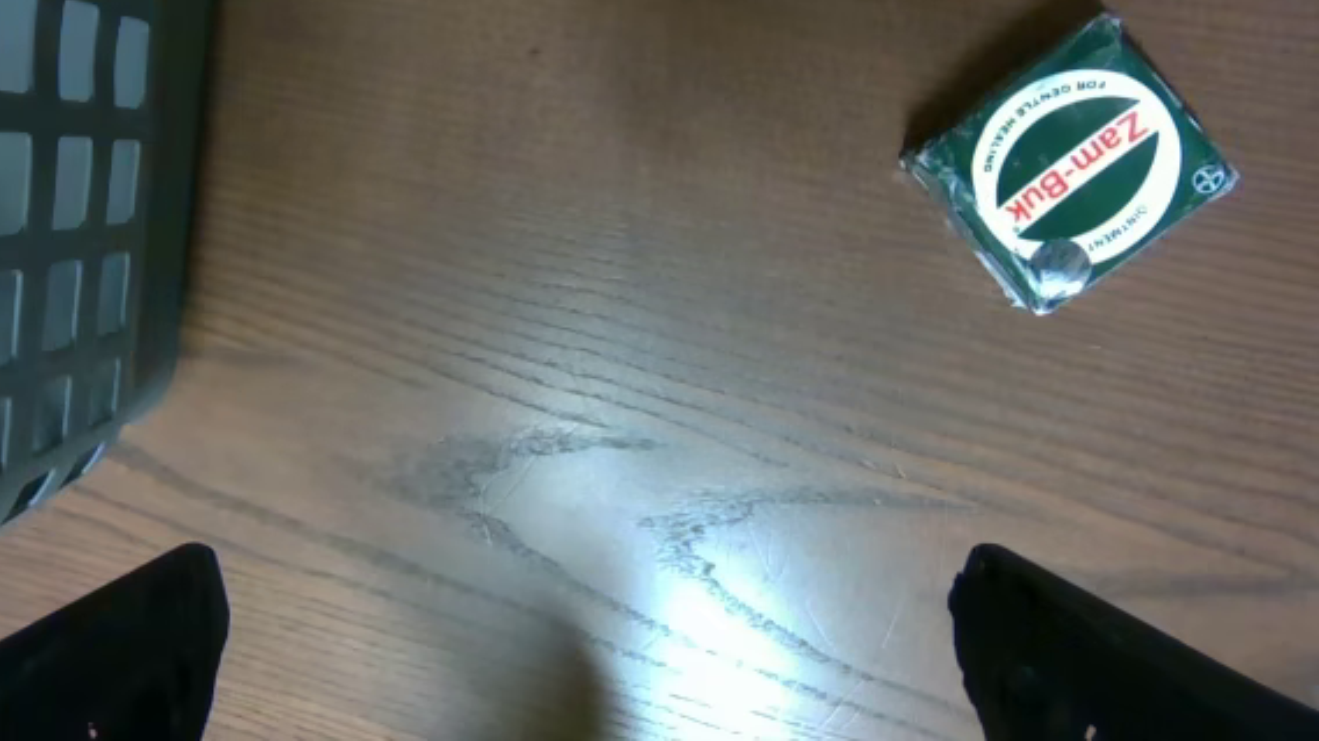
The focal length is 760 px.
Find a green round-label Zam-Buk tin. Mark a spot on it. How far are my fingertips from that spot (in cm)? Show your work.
Where the fingertips would meet: pixel (574, 591), depth ≈ 9.5 cm
Green round-label Zam-Buk tin: pixel (1078, 161), depth ≈ 21.4 cm
Forward = object depth - fingertip depth = 21.4 - 9.5 = 11.9 cm
Right of the fingertips ≈ 14.3 cm
Down from the fingertips ≈ -8.1 cm
Distance = sqrt(forward^2 + right^2 + down^2) = sqrt(11.9^2 + 14.3^2 + (-8.1)^2) = 20.3 cm
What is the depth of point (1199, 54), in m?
0.226
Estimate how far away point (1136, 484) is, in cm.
24.9
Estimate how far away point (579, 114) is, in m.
0.260
